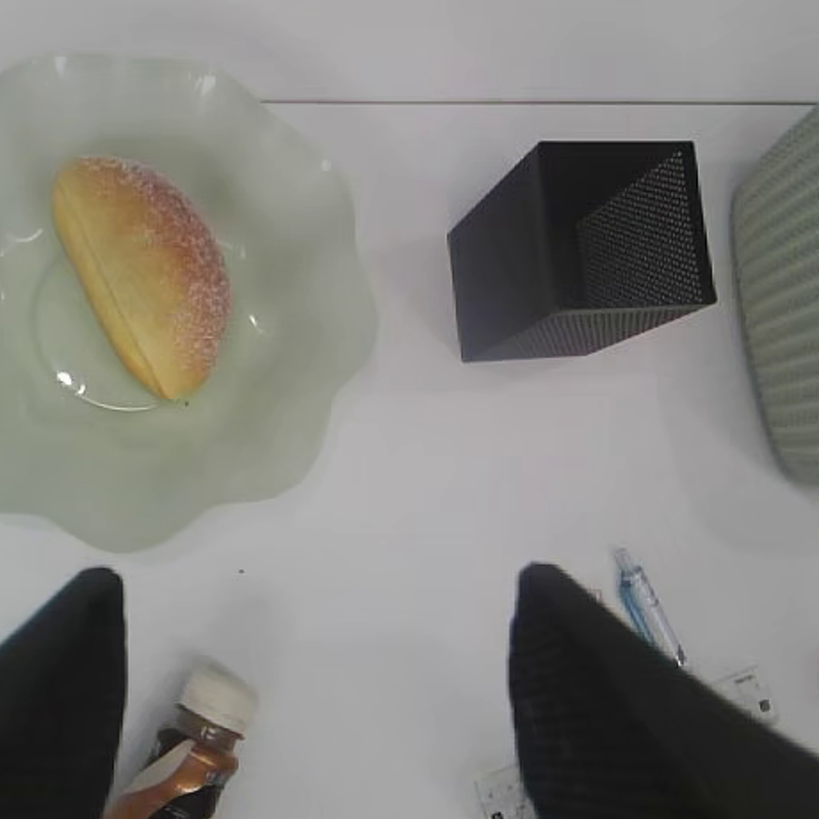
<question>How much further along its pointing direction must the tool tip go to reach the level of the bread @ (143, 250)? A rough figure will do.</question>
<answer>Roughly 267 millimeters.</answer>
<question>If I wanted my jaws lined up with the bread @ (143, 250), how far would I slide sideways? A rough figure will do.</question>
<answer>72 millimeters left.</answer>
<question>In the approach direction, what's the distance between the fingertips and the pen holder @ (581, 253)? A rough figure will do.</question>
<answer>359 millimeters from the fingertips.</answer>
